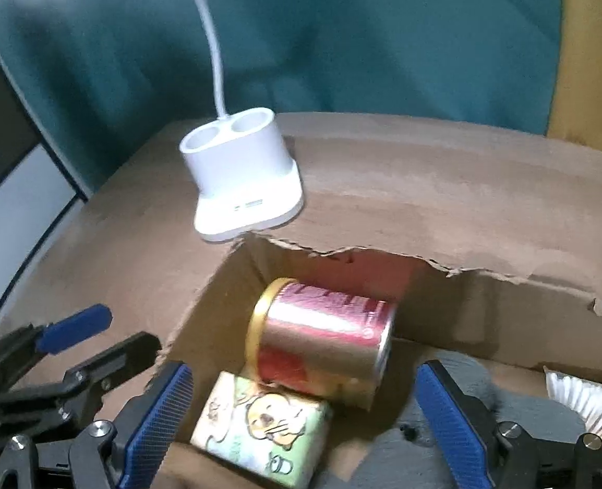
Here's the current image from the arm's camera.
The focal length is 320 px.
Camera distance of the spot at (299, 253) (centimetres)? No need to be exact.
16

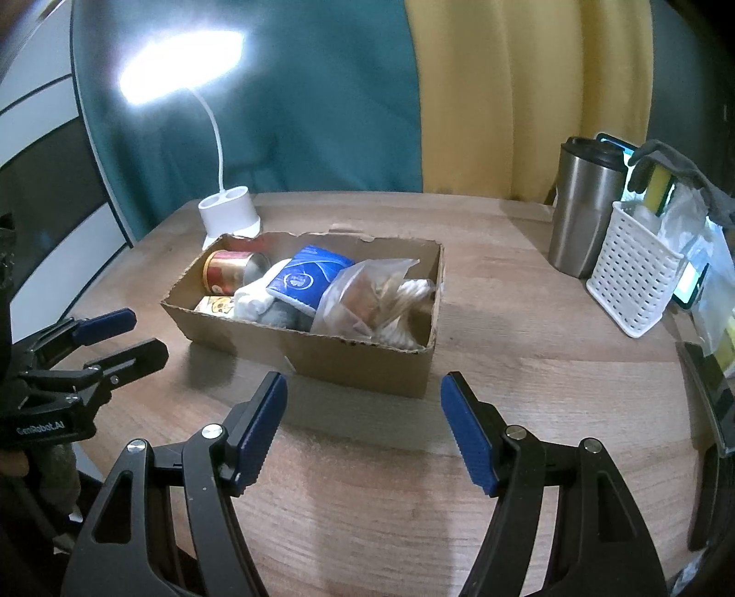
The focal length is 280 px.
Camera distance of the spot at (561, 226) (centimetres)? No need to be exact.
27

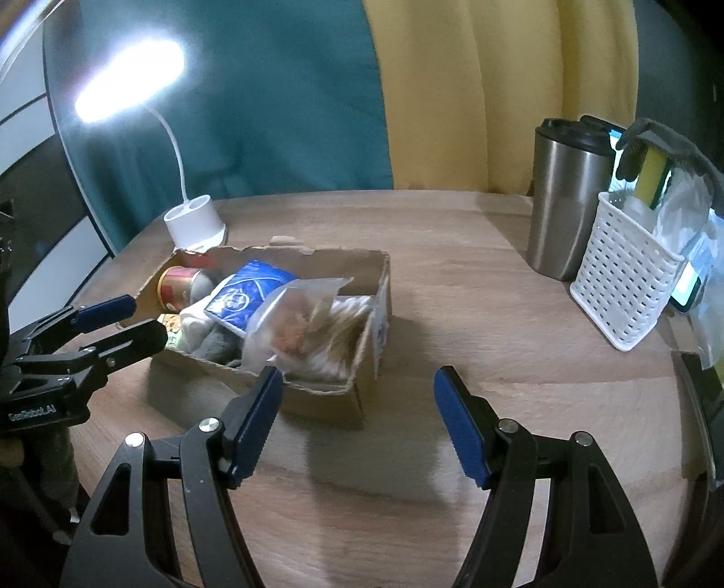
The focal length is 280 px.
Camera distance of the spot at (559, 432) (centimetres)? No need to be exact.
15

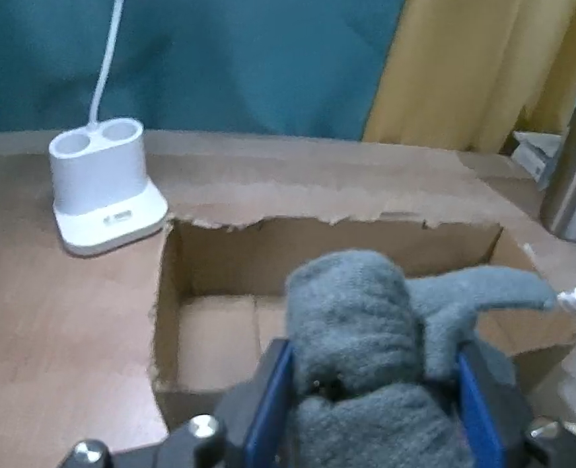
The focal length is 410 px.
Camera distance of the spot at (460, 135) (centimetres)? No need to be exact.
55

